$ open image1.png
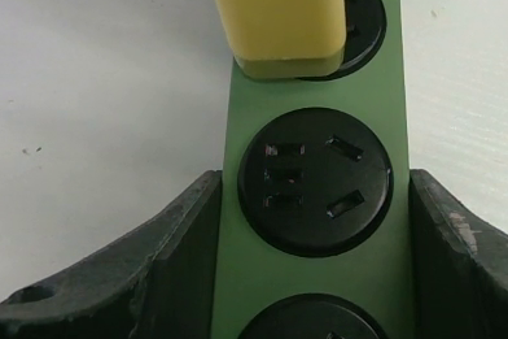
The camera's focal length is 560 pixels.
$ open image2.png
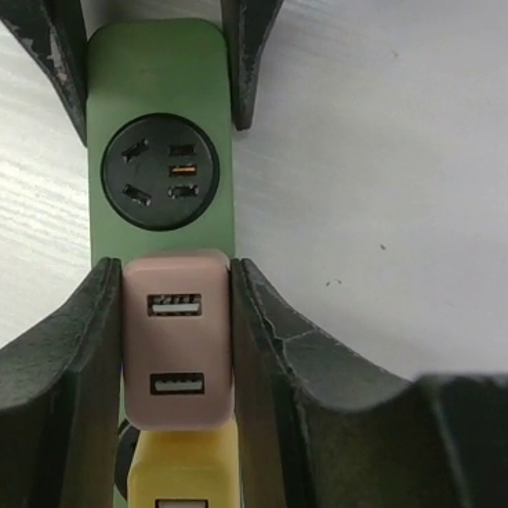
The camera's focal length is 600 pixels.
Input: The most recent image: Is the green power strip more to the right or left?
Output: Left
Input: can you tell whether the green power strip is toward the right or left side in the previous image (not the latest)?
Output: Right
